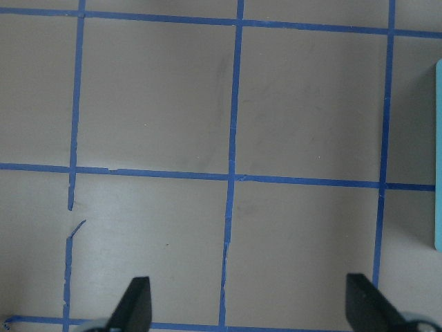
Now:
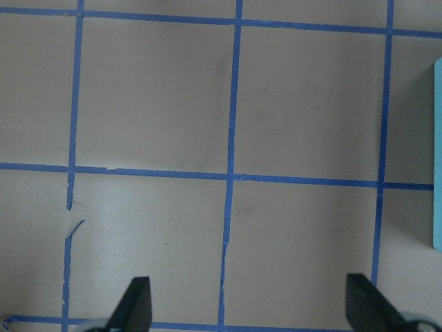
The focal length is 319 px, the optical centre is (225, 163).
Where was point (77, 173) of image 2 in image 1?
[78, 174]
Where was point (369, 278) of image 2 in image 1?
[370, 278]
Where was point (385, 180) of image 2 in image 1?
[387, 181]
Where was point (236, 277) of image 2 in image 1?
[237, 278]
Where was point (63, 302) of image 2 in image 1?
[64, 303]
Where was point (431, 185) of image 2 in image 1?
[432, 185]
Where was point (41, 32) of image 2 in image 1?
[42, 33]
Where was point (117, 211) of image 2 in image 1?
[118, 212]
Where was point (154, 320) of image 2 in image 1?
[154, 321]
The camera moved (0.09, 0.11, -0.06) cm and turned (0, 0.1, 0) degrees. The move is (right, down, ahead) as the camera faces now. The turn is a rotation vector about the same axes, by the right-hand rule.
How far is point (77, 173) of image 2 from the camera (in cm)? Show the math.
In image 1: (78, 174)
Lens distortion: small
Without the rotation = (78, 174) rotated by (0, -0.1, 0) degrees = (77, 174)
Parallax in y = 174 - 173 = 1 px, too small to triangulate
Depth ≈ 49.7 cm
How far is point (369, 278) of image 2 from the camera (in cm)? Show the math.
In image 1: (370, 278)
Lens distortion: small
Without the rotation = (370, 278) rotated by (0, -0.1, 0) degrees = (369, 278)
Parallax in x = 369 - 369 = 0 px, too small to triangulate
Depth ≈ 50.8 cm
